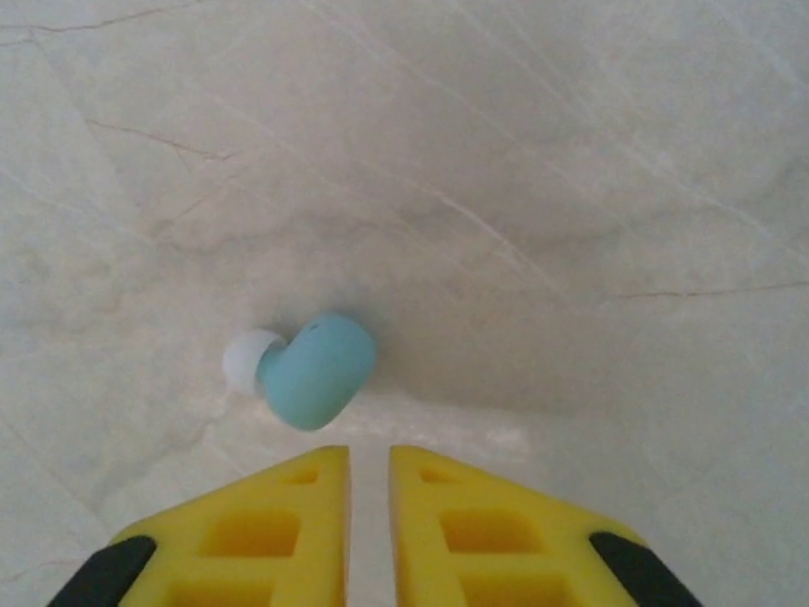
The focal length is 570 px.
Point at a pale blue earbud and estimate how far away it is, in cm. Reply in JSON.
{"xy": [310, 378], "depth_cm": 9.7}
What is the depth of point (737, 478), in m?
0.098
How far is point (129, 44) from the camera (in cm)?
9.6
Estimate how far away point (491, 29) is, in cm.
8.4
